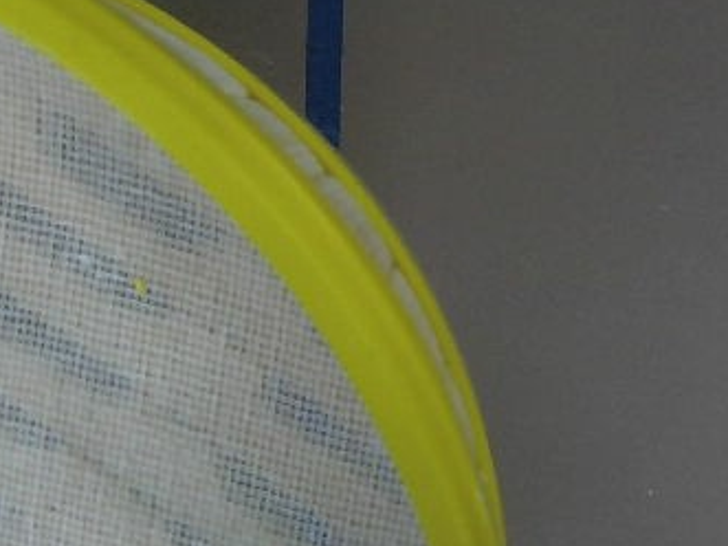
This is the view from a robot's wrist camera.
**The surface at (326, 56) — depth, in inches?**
Around 11.6 inches.

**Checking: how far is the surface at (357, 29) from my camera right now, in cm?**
The depth is 29.3 centimetres.

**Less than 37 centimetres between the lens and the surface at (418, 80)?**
yes

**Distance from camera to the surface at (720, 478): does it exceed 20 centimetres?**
yes

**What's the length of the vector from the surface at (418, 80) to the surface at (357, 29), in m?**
Estimated: 0.023 metres.

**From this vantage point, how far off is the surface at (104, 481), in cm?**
17.4 centimetres or so.

